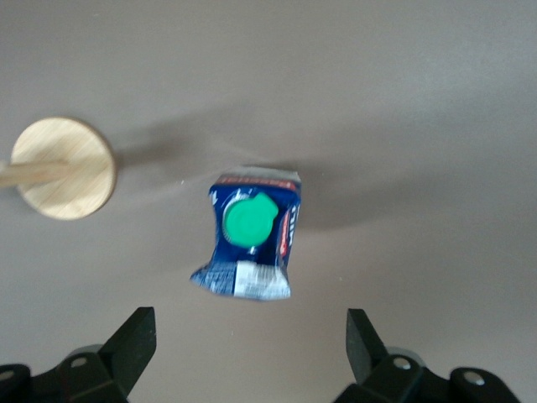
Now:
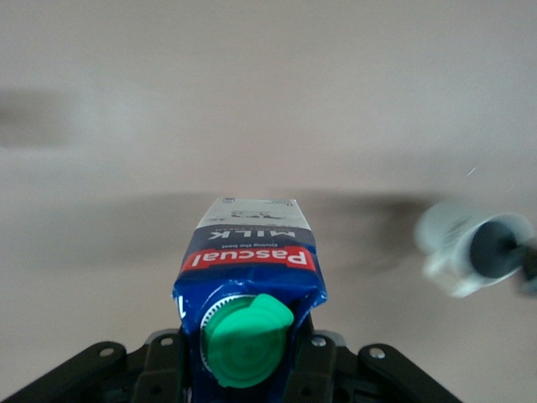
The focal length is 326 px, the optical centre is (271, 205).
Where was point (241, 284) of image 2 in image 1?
moved
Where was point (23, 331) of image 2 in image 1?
[237, 374]
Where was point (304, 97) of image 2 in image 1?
[522, 34]
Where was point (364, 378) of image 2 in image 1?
on the gripper
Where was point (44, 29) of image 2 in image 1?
[213, 39]
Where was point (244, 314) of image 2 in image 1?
moved
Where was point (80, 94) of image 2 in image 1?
[261, 100]
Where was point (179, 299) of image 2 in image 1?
moved
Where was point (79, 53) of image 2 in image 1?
[252, 54]
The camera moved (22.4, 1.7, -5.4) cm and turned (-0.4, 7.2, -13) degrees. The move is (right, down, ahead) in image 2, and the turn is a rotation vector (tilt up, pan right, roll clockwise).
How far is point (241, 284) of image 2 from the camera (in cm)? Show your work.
Same point in image 1: it moved, so can't triangulate
Estimated depth ≈ 12.2 cm
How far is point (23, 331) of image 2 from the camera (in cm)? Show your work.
Same point in image 1: (237, 374)
Lens distortion: small
With the camera's turn undone = (237, 374) rotated by (0.4, -7.2, 13) degrees = (157, 359)
Parallax in x = 157 − 23 = 134 px
Pixels from centre = 157 − 271 = -114 px
Depth = (focal length × move right − pixels from centre × move ahead) ÷ parallax = (326 × 22.4 − (-114) × (-5.4)) ÷ 134 = (7302.4 − 615.6) ÷ 134 = 6686.8 ÷ 134 = 49.9 cm
